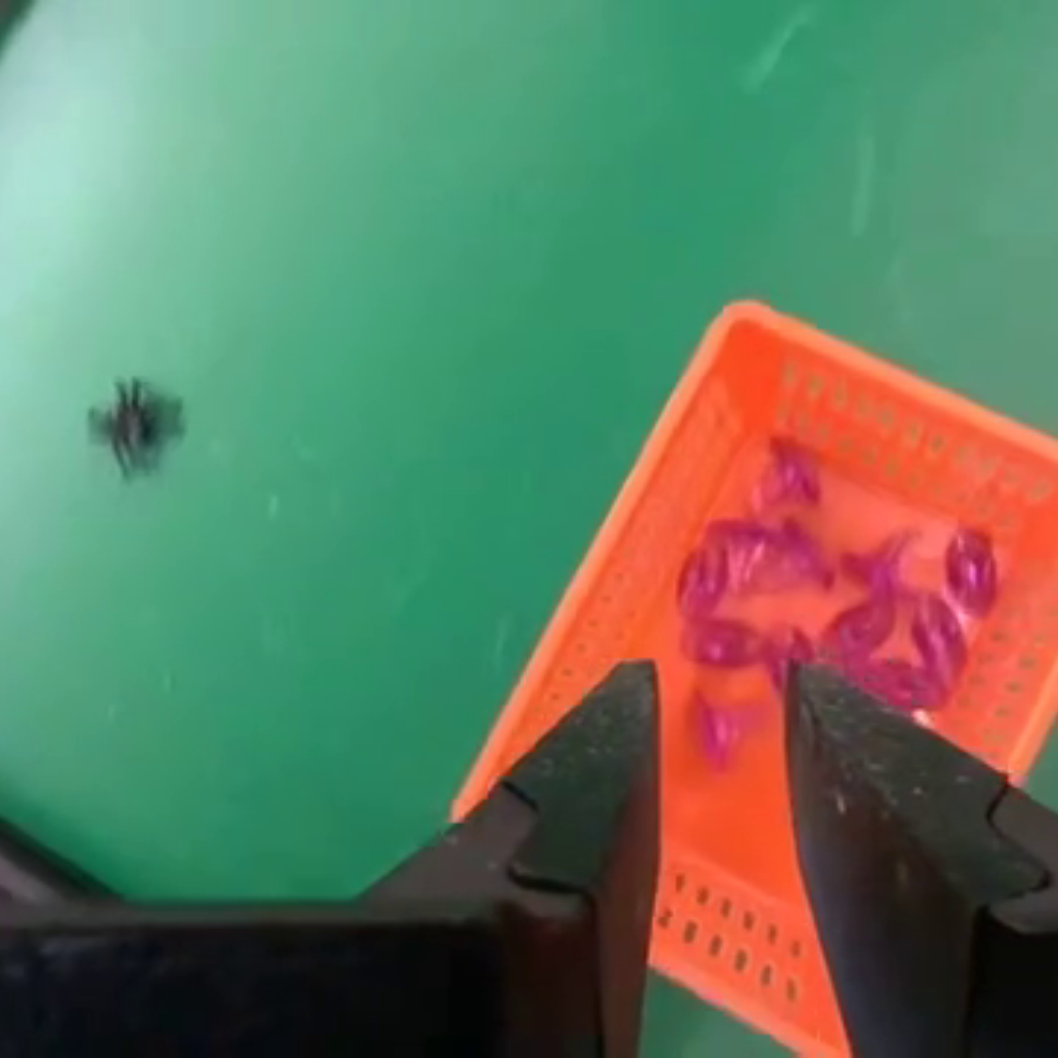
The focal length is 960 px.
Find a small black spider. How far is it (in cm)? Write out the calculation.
Position in the image: (136, 427)
Edges: (112, 451), (163, 394)
Size in pixels = sqrt((163 - 112)^2 + (451 - 394)^2) = 76 px
Real size ≈ 2.6 cm
Depth = focal length * real size / size in pixels = 960 * 2.6 / 76 = 32.8 cm
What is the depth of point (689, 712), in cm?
27.6
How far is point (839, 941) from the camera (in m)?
0.08
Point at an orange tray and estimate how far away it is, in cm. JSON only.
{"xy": [927, 459], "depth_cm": 25.4}
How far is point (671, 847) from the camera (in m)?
0.27
